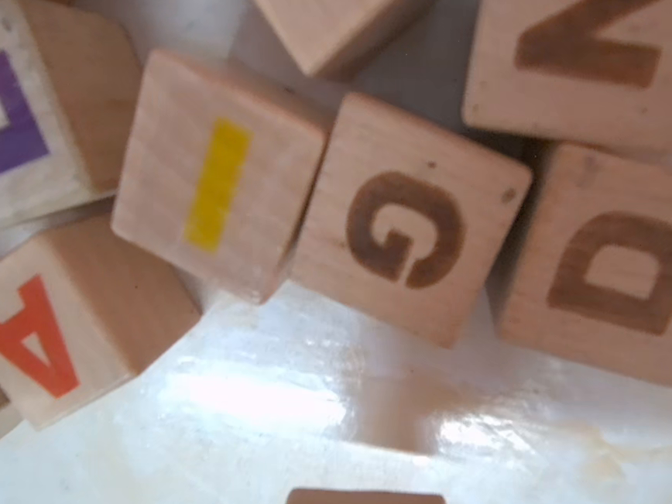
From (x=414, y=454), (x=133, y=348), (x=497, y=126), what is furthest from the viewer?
(x=414, y=454)

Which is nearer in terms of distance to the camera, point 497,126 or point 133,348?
point 497,126

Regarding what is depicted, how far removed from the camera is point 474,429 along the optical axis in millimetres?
118

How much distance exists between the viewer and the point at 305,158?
0.082 metres

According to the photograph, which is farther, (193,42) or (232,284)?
(193,42)

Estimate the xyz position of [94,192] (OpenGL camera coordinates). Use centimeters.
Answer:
(-4.0, 0.9, -8.9)

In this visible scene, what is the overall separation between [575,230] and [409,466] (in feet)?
0.238

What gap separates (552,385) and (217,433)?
0.083m

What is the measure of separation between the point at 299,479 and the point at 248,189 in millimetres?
79

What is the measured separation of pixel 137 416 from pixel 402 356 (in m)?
0.072

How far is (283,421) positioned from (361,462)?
0.86 inches

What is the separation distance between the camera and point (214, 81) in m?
0.082

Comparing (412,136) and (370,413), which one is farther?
(370,413)

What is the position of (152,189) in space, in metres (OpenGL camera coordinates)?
(-0.029, 0.009, -0.087)

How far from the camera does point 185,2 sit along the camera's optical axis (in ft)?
0.356

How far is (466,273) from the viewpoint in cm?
8.1

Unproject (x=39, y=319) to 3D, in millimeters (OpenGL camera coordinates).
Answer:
(-54, -12, -96)

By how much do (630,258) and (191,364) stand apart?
0.098 m

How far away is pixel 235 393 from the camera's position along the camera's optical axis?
0.128 m

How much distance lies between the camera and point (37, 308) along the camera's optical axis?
0.315ft

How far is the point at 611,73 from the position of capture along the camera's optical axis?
7.1cm

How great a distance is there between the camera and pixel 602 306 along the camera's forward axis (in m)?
0.078

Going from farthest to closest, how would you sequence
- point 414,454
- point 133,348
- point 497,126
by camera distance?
point 414,454 > point 133,348 > point 497,126
